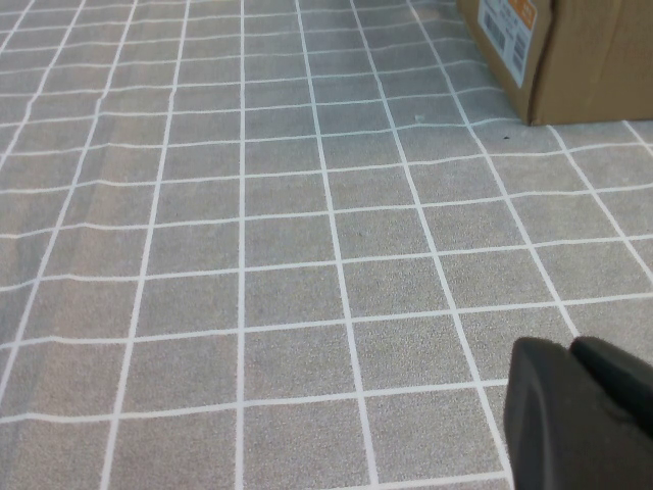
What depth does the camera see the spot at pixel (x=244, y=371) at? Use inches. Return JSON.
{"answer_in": 10.3}
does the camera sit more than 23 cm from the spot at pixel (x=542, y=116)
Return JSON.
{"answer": true}
